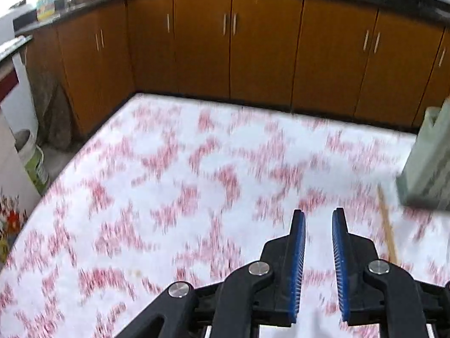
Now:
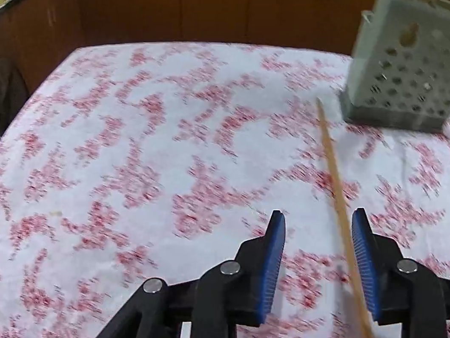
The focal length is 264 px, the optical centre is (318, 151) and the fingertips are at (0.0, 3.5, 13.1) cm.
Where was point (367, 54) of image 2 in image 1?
[427, 155]
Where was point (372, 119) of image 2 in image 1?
[425, 206]
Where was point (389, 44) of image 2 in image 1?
[448, 148]
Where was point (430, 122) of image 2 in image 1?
out of view
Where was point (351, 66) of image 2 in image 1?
[410, 158]
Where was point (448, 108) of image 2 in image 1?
out of view
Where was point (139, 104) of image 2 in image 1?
[213, 175]
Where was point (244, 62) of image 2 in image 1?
[310, 140]
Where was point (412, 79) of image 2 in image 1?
out of view
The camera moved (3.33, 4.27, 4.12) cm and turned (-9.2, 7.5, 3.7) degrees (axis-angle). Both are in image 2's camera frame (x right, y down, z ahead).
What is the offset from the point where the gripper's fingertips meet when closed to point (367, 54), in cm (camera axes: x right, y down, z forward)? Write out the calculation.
Match in image 1: (427, 155)
Lens distortion: too large to triangulate
Depth by eye ≈ 22.1 cm
Right of the camera ≈ 4.3 cm
Down from the camera ≈ -8.6 cm
From the fingertips = (right, down, depth) − fingertips = (4.3, -8.6, 22.1) − (0.0, 3.5, 13.1) = (4.3, -12.1, 9.0) cm
Would the fingertips close on that exact spot? no
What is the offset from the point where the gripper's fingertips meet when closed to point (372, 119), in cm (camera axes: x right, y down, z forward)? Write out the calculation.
Match in image 1: (425, 206)
Lens distortion: too large to triangulate
Depth by eye ≈ 27.4 cm
Right of the camera = (x − centre x) × depth ÷ focal length = (372 − 318) × 27.4 ÷ 264 = 5.6 cm
Down from the camera = (y − centre y) × depth ÷ focal length = (119 − 151) × 27.4 ÷ 264 = -3.3 cm
From the fingertips = (right, down, depth) − fingertips = (5.6, -3.3, 27.4) − (0.0, 3.5, 13.1) = (5.6, -6.8, 14.3) cm
Would the fingertips close on that exact spot? no
